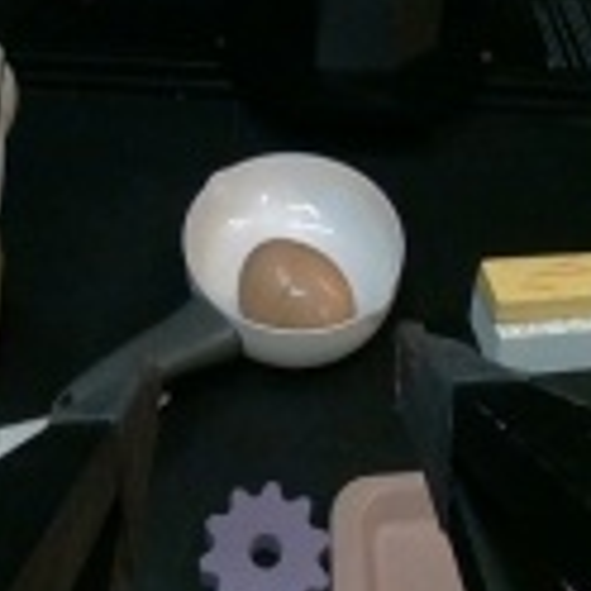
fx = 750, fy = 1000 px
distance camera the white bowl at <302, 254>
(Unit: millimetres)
370

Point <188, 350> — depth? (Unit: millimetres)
332

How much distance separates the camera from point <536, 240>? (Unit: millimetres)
434

